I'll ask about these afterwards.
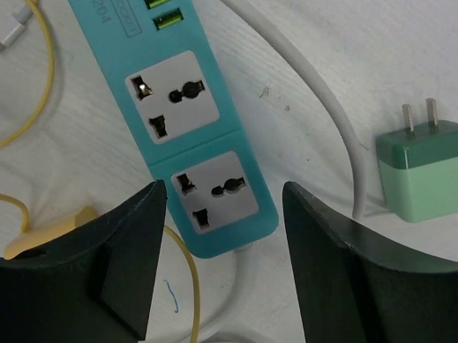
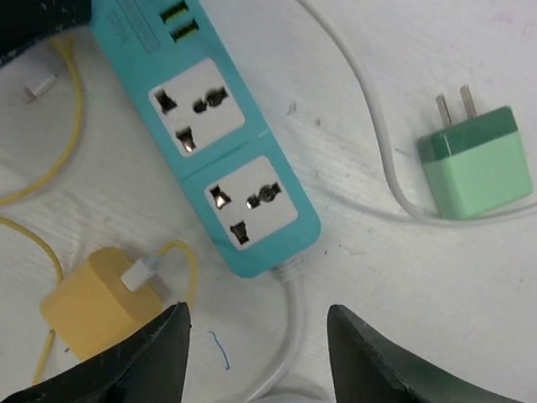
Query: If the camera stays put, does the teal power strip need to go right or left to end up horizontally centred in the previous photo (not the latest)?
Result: right
